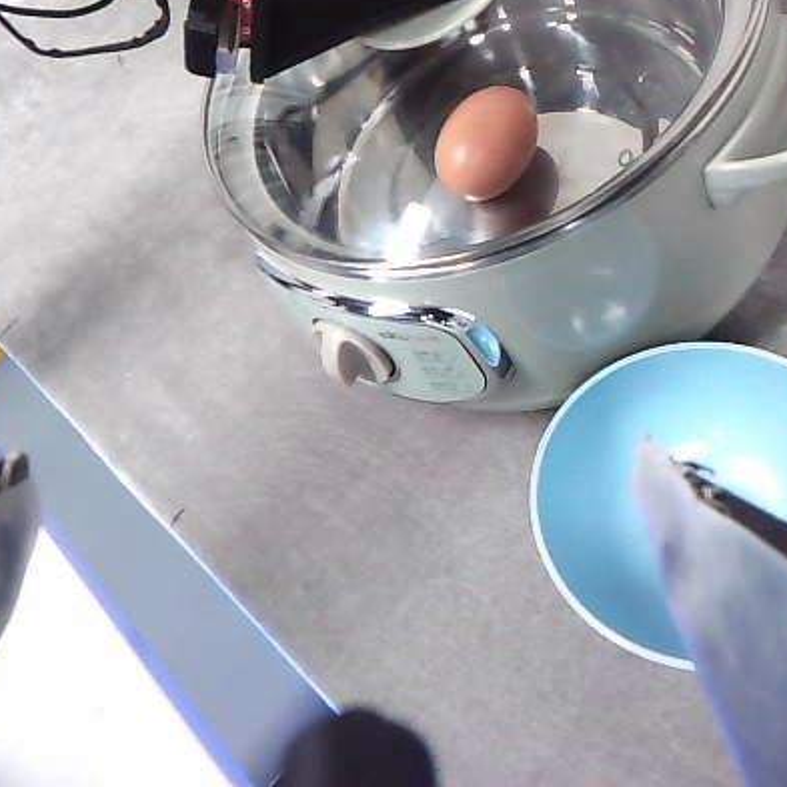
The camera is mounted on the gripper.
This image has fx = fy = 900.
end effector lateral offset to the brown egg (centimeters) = right by 6
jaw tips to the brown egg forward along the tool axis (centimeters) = 29
